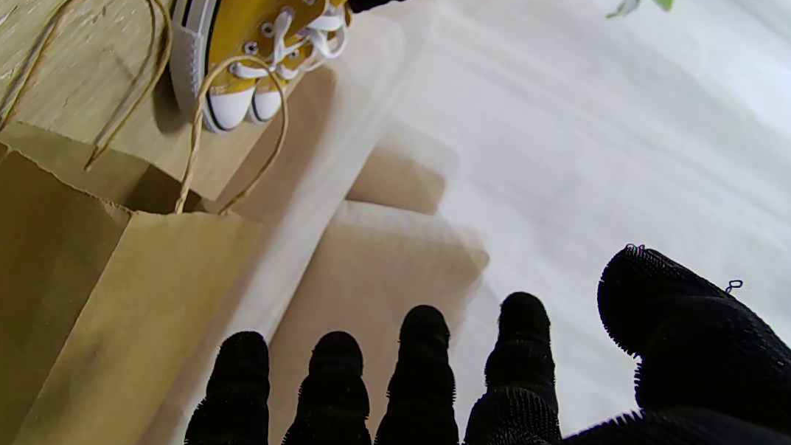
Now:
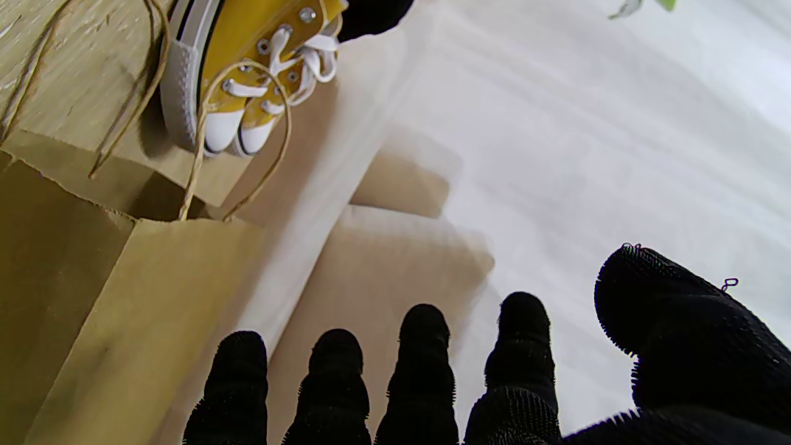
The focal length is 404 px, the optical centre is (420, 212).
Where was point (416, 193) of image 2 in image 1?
[412, 190]
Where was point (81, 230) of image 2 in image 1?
[77, 222]
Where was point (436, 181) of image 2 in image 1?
[432, 178]
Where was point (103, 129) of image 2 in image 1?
[99, 121]
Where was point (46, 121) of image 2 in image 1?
[42, 112]
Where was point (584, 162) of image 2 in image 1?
[580, 161]
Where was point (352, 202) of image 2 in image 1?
[348, 198]
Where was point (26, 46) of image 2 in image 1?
[22, 37]
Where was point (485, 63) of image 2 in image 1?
[483, 60]
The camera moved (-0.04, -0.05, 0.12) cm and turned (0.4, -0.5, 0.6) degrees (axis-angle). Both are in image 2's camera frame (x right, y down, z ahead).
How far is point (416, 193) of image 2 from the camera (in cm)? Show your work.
Same point in image 1: (412, 190)
Lens distortion: small
With the camera's turn undone = (412, 190) rotated by (-0.4, 0.5, -0.6) degrees = (415, 193)
Parallax in x = 415 - 416 = -1 px, too small to triangulate
Estimated depth: about 60.1 cm
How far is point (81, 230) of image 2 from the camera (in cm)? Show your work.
Same point in image 1: (77, 222)
Lens distortion: small
With the camera's turn undone = (77, 222) rotated by (-0.4, 0.5, -0.6) degrees = (83, 228)
Parallax in x = 83 - 81 = 2 px, too small to triangulate
Estimated depth: about 13.9 cm
